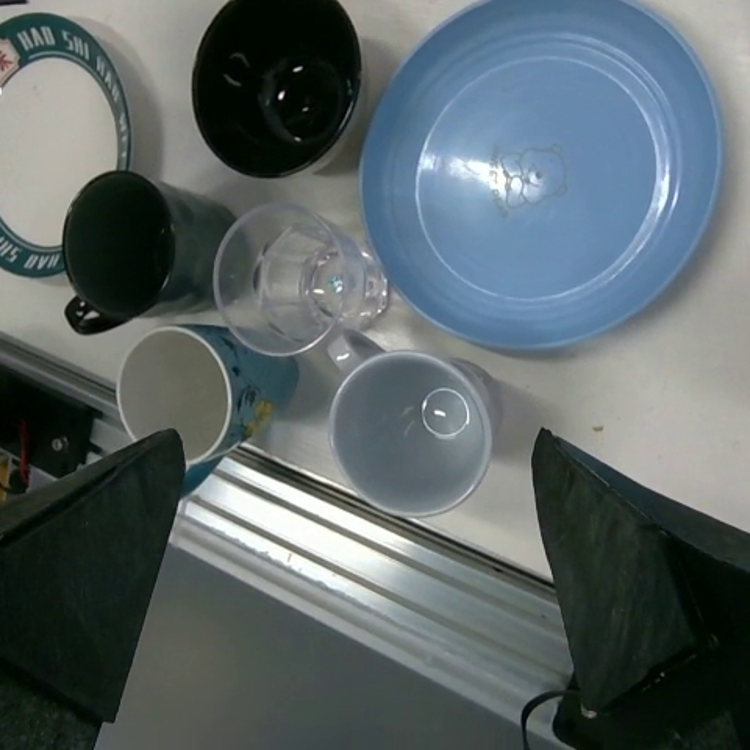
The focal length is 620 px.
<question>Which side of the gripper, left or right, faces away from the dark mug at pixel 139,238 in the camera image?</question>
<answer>right</answer>
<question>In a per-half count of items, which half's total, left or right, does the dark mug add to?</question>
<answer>left</answer>
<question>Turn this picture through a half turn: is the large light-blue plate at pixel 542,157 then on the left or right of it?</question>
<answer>left</answer>
